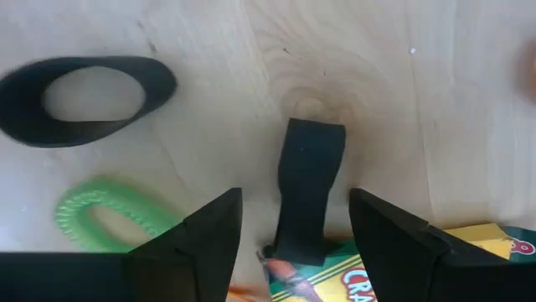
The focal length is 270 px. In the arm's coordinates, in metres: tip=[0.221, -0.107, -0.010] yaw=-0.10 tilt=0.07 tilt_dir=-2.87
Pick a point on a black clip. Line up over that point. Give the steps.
Black clip: pixel (306, 192)
Where the gripper would land: (295, 201)
Offset right in the picture ≈ 0.003 m
Offset up in the picture ≈ 0.013 m
Picture right, in the arm's axes = (cos(yaw), sin(yaw)) = (cos(-0.10), sin(-0.10)) = (0.995, -0.100)
Picture up, in the arm's axes = (-sin(yaw), cos(yaw)) = (0.100, 0.995)
Move = offset right × picture right + offset up × picture up = 0.003 × (0.995, -0.100) + 0.013 × (0.100, 0.995) = (0.004, 0.013) m
New position = tip + move = (0.221, -0.107) + (0.004, 0.013) = (0.225, -0.094) m
Length of the move = √(0.004² + 0.013²) = 0.014 m
Lined up before the move (within 0.02 m)? 0.014 < 0.02, so yes
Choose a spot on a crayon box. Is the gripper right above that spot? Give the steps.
Crayon box: pixel (342, 283)
Where the gripper would land: (295, 201)
Offset right in the picture ≈ 0.021 m
Offset up in the picture ≈ -0.035 m
Picture right, in the arm's axes = (cos(yaw), sin(yaw)) = (cos(-0.10), sin(-0.10)) = (0.995, -0.100)
Picture up, in the arm's axes = (-sin(yaw), cos(yaw)) = (0.100, 0.995)
Move = offset right × picture right + offset up × picture up = 0.021 × (0.995, -0.100) + (-0.035) × (0.100, 0.995) = (0.017, -0.037) m
New position = tip + move = (0.221, -0.107) + (0.017, -0.037) = (0.238, -0.144) m
Length of the move = √(0.017² + (-0.037)²) = 0.041 m
Lined up (within 0.02 m)? 0.041 ≥ 0.02, so no
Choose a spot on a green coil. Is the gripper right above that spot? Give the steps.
Green coil: pixel (106, 216)
Where the gripper would land: (295, 201)
Offset right in the picture ≈ -0.083 m
Offset up in the picture ≈ -0.011 m
Picture right, in the arm's axes = (cos(yaw), sin(yaw)) = (cos(-0.10), sin(-0.10)) = (0.995, -0.100)
Picture up, in the arm's axes = (-sin(yaw), cos(yaw)) = (0.100, 0.995)
Move = offset right × picture right + offset up × picture up = -0.083 × (0.995, -0.100) + (-0.011) × (0.100, 0.995) = (-0.084, -0.003) m
New position = tip + move = (0.221, -0.107) + (-0.084, -0.003) = (0.137, -0.110) m
Length of the move = √((-0.084)² + (-0.003)²) = 0.084 m
Lined up (within 0.02 m)? 0.084 ≥ 0.02, so no
